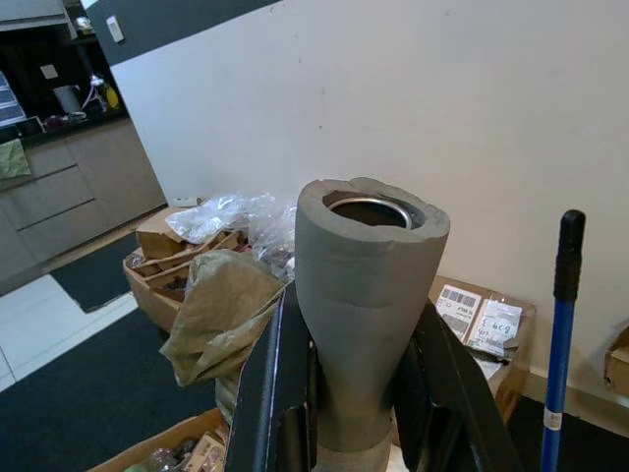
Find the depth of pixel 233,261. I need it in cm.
107.5 cm
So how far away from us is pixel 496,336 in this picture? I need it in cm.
90.3 cm
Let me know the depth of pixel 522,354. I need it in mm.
892 mm
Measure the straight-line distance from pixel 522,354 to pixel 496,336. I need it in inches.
2.6 in
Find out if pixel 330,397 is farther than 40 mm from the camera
yes
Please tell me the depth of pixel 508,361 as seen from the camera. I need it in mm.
844 mm
